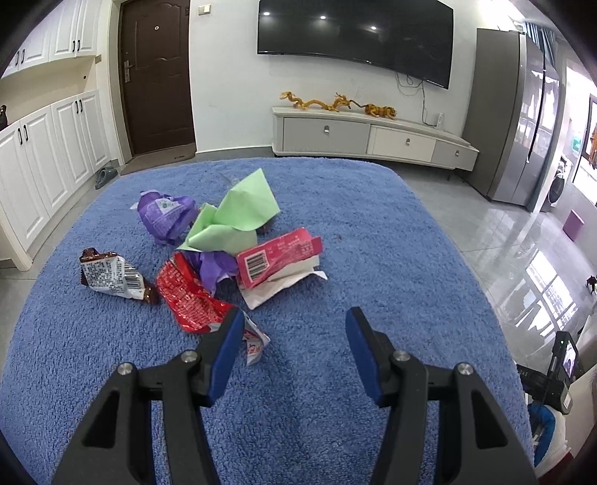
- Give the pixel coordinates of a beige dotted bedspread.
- I don't see a beige dotted bedspread.
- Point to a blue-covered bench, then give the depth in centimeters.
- column 372, row 262, 21.3 cm
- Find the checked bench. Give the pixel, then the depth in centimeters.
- I don't see any checked bench in this image.
